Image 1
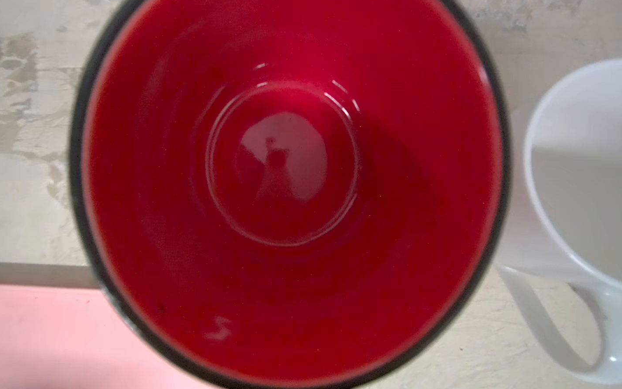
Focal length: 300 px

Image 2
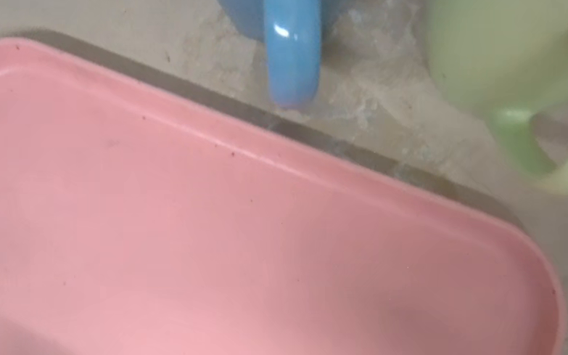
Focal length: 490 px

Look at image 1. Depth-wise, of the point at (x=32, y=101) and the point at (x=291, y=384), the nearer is the point at (x=291, y=384).
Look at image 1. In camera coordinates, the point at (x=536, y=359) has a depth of 20 centimetres.
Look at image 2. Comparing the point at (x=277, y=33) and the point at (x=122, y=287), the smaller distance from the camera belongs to the point at (x=277, y=33).
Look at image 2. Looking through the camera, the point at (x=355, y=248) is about 20 centimetres away.
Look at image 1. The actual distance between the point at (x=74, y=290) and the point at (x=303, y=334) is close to 21 centimetres.
